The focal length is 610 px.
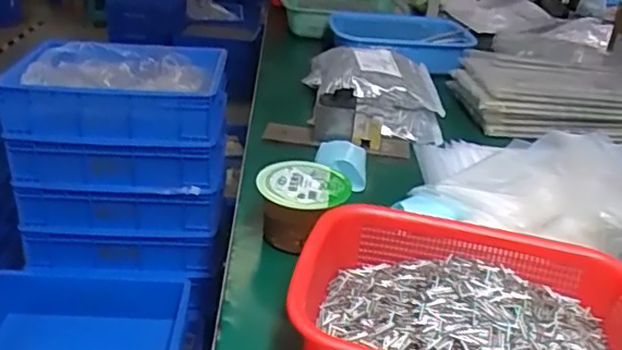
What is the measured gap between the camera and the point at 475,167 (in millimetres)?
840

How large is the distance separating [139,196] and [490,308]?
84.5 centimetres

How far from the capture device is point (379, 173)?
2.885 feet

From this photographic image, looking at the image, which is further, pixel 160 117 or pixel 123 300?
pixel 123 300

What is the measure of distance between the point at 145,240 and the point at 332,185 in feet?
2.31

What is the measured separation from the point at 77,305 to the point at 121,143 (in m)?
0.38

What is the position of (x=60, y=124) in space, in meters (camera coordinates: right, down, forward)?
(-0.464, -0.093, 1.125)

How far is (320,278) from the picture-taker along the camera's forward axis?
611 millimetres

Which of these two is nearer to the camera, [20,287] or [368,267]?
[368,267]

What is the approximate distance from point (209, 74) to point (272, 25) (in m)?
0.33

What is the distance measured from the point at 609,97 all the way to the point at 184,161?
0.75m

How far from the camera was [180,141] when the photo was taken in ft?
3.78

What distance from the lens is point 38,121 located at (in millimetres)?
1115

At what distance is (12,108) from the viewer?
1095mm

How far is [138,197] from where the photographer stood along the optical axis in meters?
1.20

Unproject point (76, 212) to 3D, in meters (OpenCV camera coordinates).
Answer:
(-0.463, 0.073, 1.204)

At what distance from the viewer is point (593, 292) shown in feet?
1.86

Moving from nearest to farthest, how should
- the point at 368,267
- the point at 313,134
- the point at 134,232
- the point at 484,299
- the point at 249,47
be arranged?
the point at 484,299, the point at 368,267, the point at 313,134, the point at 134,232, the point at 249,47

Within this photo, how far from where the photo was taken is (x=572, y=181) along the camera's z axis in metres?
0.65

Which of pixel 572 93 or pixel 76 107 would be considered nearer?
pixel 572 93

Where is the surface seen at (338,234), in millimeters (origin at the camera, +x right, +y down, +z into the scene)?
(27, 60, 609)

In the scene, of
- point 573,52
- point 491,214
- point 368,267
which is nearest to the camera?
point 368,267

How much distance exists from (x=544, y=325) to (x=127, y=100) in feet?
2.77
